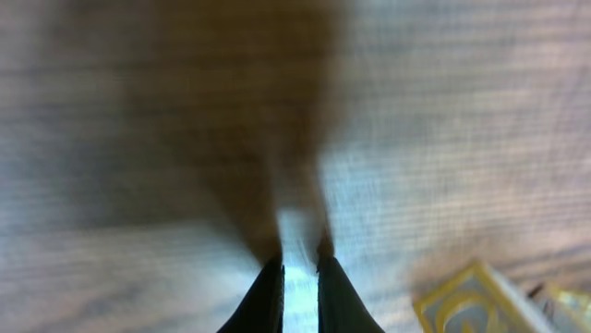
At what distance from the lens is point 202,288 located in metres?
0.097

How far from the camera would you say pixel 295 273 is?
0.097m

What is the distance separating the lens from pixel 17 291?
0.298 feet

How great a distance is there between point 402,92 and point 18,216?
4.02 inches

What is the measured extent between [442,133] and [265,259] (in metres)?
0.062

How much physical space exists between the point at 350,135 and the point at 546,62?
1.90 inches

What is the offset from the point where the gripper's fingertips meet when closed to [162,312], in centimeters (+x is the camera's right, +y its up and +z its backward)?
(-4.5, -1.5, -0.6)

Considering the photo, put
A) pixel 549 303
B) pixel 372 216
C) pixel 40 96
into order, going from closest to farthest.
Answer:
pixel 40 96, pixel 372 216, pixel 549 303

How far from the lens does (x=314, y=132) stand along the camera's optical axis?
7.3cm

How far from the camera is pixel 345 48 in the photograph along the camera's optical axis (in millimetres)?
64

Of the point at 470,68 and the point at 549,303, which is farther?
the point at 549,303

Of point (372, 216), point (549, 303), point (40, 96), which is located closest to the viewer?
point (40, 96)

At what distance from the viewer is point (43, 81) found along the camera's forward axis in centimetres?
6.2

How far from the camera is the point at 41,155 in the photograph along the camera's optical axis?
0.070 metres

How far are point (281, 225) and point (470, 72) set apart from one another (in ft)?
0.202

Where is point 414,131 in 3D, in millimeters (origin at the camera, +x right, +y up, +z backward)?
(30, 9, -75)

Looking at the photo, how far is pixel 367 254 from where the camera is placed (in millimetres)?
96

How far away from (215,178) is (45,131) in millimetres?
39

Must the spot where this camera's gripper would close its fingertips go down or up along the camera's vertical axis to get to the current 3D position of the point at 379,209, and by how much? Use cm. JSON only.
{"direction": "up", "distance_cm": 2.1}

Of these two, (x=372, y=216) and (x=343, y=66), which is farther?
(x=372, y=216)

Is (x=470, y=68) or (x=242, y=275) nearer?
(x=470, y=68)

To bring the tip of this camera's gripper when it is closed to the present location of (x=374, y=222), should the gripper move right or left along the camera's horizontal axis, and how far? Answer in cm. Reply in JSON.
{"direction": "right", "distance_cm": 2.4}

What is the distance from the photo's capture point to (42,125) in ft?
0.218

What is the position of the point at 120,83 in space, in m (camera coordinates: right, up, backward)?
(-0.037, 0.018, -0.063)

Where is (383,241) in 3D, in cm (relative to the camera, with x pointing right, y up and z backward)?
(2.7, -2.3, -9.3)

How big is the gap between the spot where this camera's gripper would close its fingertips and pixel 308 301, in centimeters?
1.7
